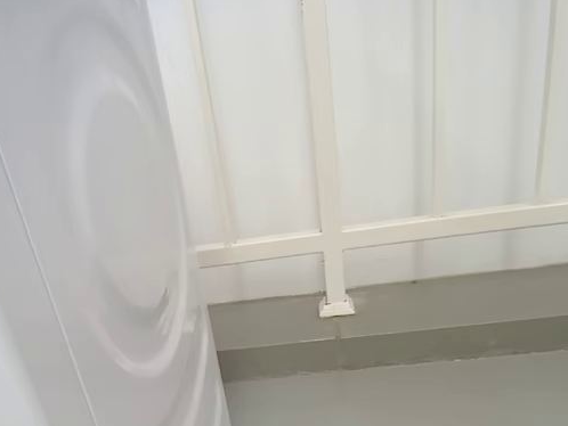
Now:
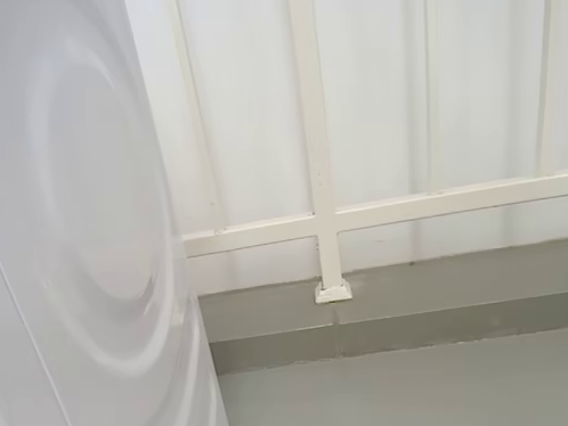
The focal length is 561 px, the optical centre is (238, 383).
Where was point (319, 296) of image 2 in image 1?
[323, 310]
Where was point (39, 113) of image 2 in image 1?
[78, 138]
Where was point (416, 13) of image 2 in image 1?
[426, 44]
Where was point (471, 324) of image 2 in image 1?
[469, 343]
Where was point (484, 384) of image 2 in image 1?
[478, 401]
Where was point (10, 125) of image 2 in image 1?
[55, 151]
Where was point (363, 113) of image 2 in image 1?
[372, 137]
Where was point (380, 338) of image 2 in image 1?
[380, 353]
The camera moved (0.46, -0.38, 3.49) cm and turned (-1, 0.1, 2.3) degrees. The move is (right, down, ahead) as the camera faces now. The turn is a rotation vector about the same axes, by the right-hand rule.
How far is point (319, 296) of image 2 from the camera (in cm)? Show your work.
In image 1: (323, 310)
Lens distortion: small
With the camera's turn undone = (323, 310) rotated by (1, -0.1, -2.3) degrees = (319, 297)
Parallax in y = 297 - 296 = 1 px, too small to triangulate
Estimated depth: about 102.3 cm
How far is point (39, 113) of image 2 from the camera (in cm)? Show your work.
In image 1: (78, 138)
Lens distortion: small
With the camera's turn undone = (78, 138) rotated by (1, -0.1, -2.3) degrees = (66, 133)
Parallax in x = 66 - 39 = 27 px
Pixels from centre = 66 - 238 = -172 px
Depth = (focal length * move right - pixels from centre * move ahead) / parallax = (561 * 0.46 - (-172) * 3.49) / 27 = (258.06 - (-600.28)) / 27 = 858.34 / 27 = 31.8 cm
